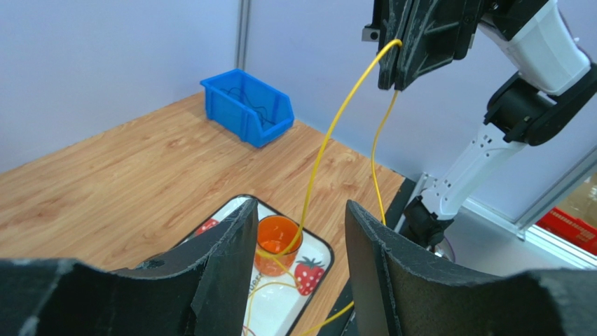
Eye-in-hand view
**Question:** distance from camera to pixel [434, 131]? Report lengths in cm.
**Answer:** 85.2

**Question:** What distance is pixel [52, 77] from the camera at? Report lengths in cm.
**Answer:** 61.5

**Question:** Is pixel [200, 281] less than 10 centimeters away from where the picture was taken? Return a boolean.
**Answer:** true

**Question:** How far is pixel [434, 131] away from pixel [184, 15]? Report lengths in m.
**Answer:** 0.760

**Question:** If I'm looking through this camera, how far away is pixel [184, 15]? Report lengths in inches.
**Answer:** 31.9

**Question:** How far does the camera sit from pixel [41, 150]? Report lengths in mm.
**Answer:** 669

